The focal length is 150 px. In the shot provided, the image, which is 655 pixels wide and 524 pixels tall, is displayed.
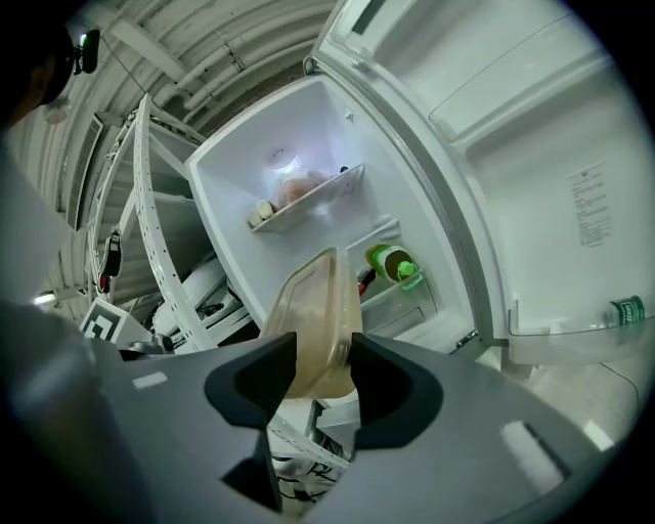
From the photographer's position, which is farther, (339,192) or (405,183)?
(339,192)

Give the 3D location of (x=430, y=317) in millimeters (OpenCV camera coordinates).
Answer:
(322, 177, 412)

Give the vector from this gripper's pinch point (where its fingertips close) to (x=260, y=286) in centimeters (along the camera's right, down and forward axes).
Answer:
(-16.2, 1.0, 26.2)

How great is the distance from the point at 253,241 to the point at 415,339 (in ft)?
1.858

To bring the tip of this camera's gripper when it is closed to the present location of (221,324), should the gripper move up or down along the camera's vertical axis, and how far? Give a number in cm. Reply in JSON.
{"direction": "down", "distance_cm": 10.4}

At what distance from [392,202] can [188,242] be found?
0.880 meters

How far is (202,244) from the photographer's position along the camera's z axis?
70.3 cm

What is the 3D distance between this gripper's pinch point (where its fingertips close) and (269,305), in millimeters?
295

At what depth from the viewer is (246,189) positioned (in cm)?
54.1

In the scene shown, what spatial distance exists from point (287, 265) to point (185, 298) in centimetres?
37.5

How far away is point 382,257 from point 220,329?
472mm

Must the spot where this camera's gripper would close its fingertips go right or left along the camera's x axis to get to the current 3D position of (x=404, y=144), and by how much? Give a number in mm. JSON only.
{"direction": "right", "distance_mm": 144}

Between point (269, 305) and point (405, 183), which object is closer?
point (405, 183)

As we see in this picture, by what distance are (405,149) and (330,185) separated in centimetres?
27.6

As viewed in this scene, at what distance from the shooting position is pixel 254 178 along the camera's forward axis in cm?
52.1

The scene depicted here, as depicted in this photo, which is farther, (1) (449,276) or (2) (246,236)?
(2) (246,236)

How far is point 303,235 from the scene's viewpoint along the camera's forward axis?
0.729m

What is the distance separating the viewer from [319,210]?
2.307 feet

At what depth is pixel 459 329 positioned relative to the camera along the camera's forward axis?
1.033 feet

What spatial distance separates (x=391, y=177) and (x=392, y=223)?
5.63 inches

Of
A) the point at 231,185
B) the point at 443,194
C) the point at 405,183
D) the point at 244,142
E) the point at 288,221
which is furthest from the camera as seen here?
the point at 288,221

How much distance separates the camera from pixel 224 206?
1.240 ft

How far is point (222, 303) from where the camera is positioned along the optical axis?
46.5cm

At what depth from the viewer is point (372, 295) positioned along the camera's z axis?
1.552 feet

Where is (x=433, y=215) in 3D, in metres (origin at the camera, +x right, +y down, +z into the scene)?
(0.212, -0.091, 0.266)

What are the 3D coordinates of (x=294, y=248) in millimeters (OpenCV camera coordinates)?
(-160, -63, 739)

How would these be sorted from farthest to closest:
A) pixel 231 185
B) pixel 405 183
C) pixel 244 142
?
pixel 231 185, pixel 244 142, pixel 405 183
